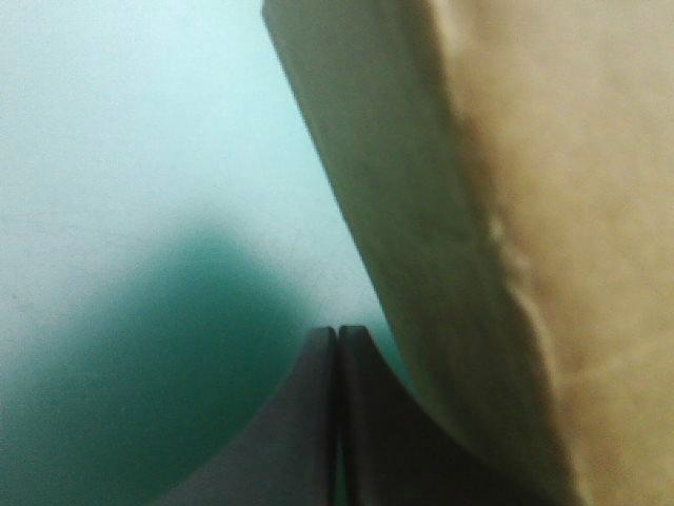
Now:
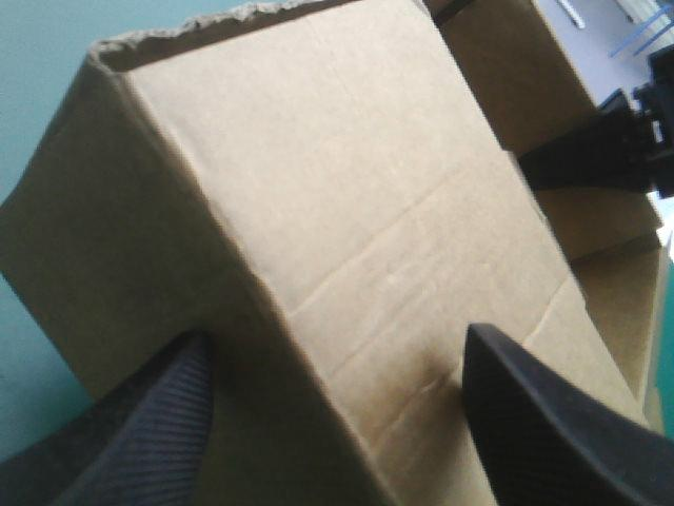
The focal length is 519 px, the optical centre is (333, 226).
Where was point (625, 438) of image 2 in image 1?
on the gripper
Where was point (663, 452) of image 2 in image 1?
on the gripper
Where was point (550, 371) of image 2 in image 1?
on the gripper
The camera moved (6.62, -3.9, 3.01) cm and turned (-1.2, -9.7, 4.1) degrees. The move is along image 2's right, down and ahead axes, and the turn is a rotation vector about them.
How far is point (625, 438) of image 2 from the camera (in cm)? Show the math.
Match in image 1: it moves with the camera, so can't triangulate
Depth by eye ~ 7.2 cm
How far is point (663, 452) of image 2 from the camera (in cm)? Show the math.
Match in image 1: it moves with the camera, so can't triangulate
Depth by eye ~ 6.8 cm
